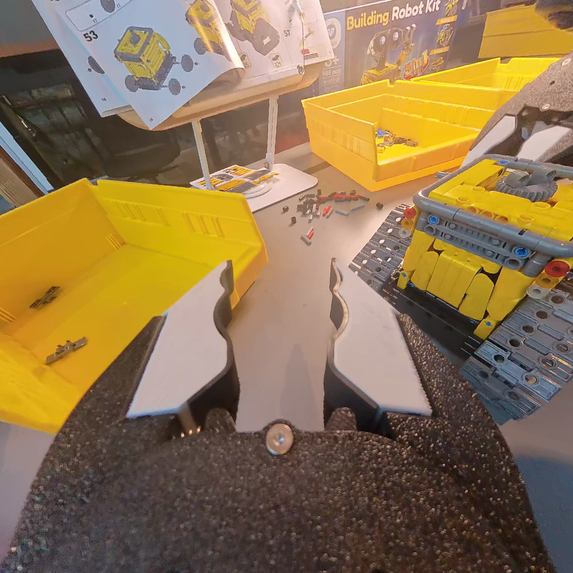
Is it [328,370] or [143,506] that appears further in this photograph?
[328,370]

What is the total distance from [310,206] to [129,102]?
0.26 meters

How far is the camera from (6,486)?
0.583 feet

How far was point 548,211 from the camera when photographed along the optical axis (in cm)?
12.8

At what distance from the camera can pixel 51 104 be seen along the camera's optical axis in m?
1.61

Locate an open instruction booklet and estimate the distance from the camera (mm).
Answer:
(173, 46), 270 mm

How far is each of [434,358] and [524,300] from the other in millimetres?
131

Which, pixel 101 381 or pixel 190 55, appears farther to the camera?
pixel 190 55

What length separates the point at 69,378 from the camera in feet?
0.76

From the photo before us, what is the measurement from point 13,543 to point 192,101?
41.9 centimetres

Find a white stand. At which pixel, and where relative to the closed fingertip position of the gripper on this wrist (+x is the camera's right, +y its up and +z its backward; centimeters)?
(279,183), offset (-1.5, 19.2, -32.8)

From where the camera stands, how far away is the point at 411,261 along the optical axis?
18.9cm

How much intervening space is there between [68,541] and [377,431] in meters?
0.07

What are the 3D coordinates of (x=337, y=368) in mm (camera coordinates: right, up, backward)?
(15, -25, -73)

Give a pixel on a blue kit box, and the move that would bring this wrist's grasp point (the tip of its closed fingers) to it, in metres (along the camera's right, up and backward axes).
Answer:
(403, 40), offset (0.255, 0.523, -0.372)

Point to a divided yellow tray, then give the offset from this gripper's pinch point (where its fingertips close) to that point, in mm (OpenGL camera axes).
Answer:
[341,149], offset (100, 237, -287)

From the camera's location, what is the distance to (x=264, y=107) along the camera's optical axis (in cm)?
191.3

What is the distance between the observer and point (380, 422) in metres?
0.06

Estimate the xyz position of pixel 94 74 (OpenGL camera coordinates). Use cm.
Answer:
(-20.8, 23.1, -26.1)

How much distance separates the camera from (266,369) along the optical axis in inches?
8.38
